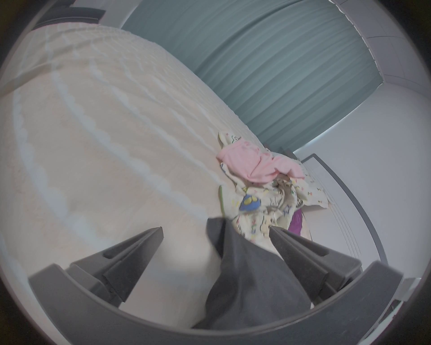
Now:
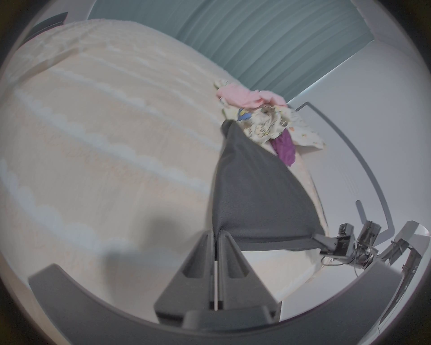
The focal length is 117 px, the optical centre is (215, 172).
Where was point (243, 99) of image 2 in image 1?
[251, 169]
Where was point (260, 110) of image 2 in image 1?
[271, 183]
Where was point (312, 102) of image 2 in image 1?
[319, 155]
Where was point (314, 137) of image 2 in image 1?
[320, 195]
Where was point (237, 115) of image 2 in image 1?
[239, 205]
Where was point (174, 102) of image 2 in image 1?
[128, 195]
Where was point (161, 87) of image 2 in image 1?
[116, 157]
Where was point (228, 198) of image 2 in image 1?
out of view
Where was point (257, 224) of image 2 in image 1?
out of view
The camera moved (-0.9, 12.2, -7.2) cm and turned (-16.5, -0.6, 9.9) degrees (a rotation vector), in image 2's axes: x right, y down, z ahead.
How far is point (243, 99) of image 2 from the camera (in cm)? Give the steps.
Same point in image 1: (251, 169)
Lens distortion: too large to triangulate
Estimated depth ≈ 29.8 cm
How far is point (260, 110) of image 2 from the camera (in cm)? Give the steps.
Same point in image 1: (271, 183)
Lens distortion: too large to triangulate
Estimated depth ≈ 31.2 cm
